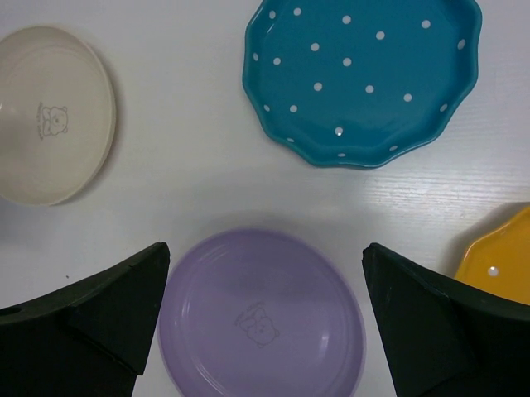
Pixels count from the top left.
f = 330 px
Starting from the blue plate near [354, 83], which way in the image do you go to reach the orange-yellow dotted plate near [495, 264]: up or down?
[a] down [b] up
a
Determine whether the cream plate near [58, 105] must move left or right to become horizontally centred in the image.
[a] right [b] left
a
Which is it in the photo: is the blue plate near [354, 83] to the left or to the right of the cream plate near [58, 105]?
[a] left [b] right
b
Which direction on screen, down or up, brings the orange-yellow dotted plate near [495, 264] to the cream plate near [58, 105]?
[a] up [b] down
a
